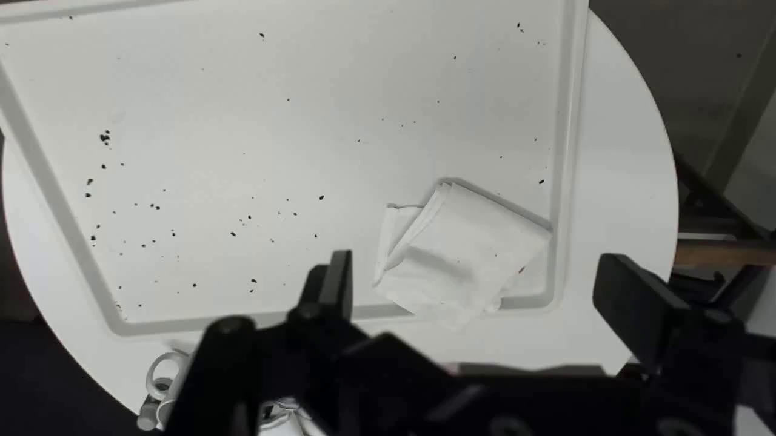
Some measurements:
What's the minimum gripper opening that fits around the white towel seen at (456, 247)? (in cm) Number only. 18.4
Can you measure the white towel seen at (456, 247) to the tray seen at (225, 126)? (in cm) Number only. 31.7
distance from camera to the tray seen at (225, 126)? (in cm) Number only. 51.5
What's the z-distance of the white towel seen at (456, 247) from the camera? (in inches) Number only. 22.5
